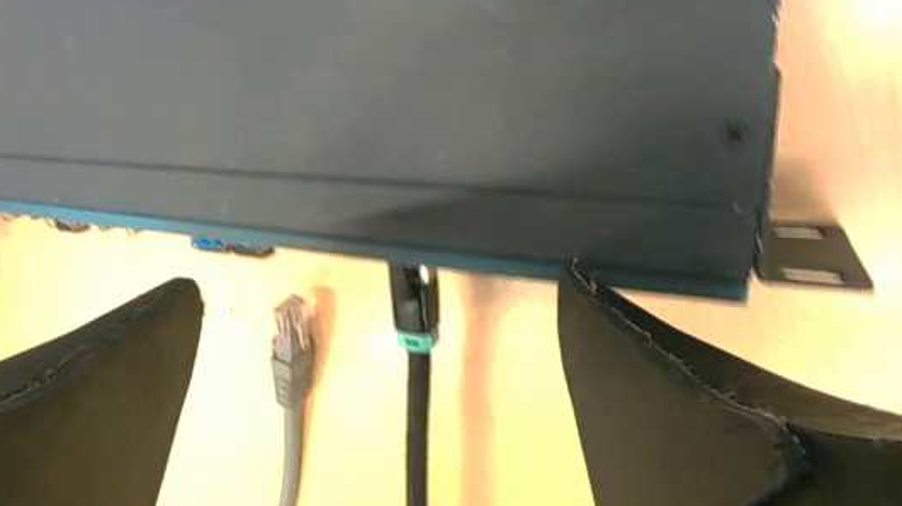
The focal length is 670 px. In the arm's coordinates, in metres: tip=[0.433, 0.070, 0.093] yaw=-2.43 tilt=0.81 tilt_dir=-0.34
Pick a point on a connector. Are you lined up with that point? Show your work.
Connector: at (293, 343)
Going straight down, the gripper lands at: (416, 267)
Offset right in the image ~ -0.062 m
Offset up in the image ~ -0.043 m
Image right, in the arm's axes = (cos(yaw), sin(yaw)) = (cos(-2.43), sin(-2.43)) = (-0.757, -0.653)
Image up, in the arm's axes = (-sin(yaw), cos(yaw)) = (0.653, -0.757)
Move = offset right * image right + offset up * image up = -0.062 * (-0.757, -0.653) + (-0.043) * (0.653, -0.757) = (0.019, 0.073) m
New position = tip + move = (0.433, 0.070) + (0.019, 0.073) = (0.452, 0.143) m
Distance to move = sqrt(0.019**2 + 0.073**2) = 0.075 m
Lined up (within 0.02 m)? 0.075 >= 0.02, so no
